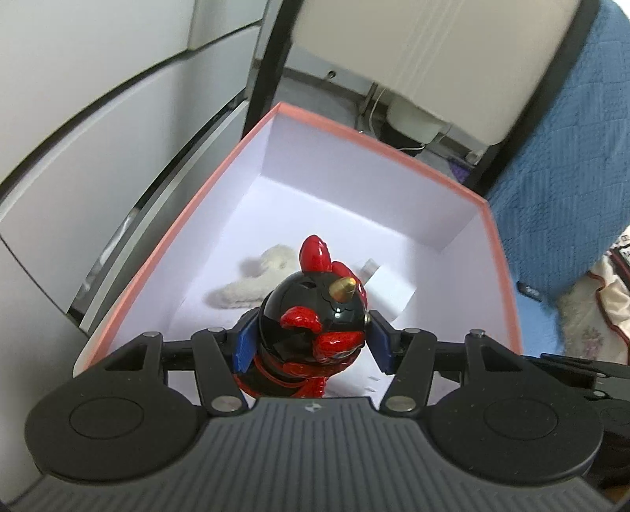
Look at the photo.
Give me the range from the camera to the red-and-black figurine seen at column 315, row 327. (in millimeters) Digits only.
117
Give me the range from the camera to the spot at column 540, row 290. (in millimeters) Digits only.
475
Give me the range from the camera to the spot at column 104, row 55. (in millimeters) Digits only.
191
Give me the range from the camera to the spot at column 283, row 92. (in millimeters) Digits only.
1482
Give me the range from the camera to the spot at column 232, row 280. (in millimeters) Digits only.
294
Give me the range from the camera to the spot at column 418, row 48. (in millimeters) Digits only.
267
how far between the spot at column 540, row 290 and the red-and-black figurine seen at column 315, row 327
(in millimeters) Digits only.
584
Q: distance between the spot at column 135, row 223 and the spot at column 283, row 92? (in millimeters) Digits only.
1326
